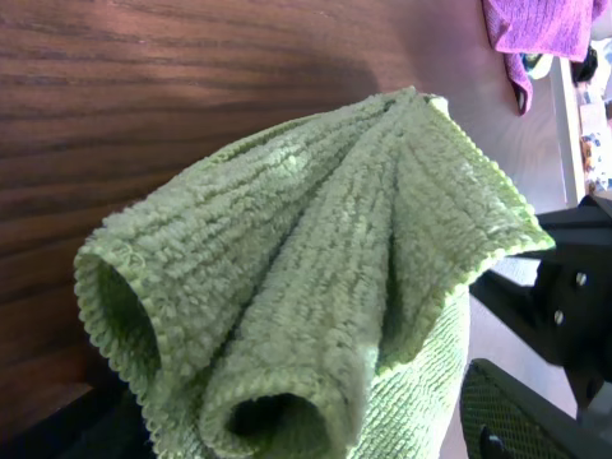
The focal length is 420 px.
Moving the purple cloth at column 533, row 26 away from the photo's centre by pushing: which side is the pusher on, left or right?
Left
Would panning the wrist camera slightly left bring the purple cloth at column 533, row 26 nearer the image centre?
No
